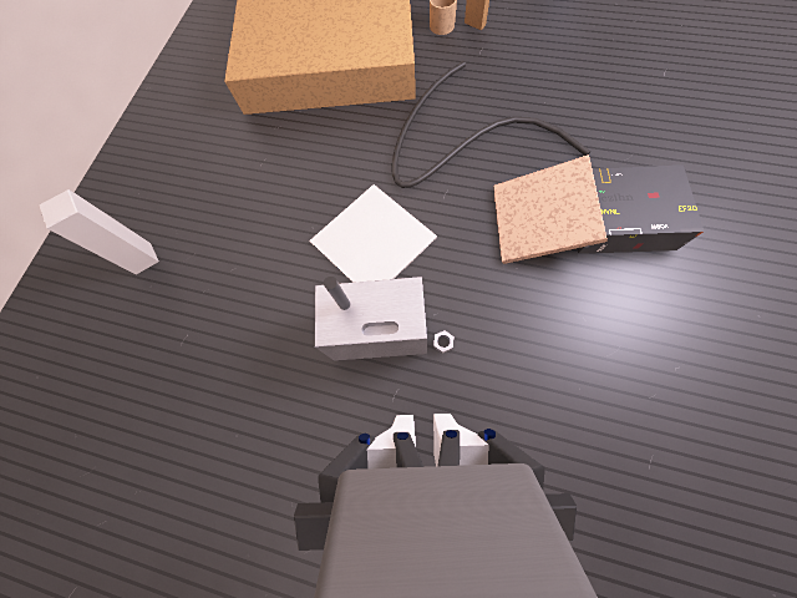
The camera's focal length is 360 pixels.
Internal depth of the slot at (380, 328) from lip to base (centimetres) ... 1.0
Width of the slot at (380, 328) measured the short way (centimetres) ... 0.9
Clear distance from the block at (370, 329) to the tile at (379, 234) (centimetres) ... 0.6
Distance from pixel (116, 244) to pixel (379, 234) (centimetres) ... 22.9
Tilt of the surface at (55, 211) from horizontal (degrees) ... 0
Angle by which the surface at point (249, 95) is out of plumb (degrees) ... 0
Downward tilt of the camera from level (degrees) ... 71
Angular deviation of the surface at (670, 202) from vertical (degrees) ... 90
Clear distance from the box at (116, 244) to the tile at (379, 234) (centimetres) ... 15.1
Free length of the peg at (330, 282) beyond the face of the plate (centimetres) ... 4.3
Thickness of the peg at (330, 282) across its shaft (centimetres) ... 0.9
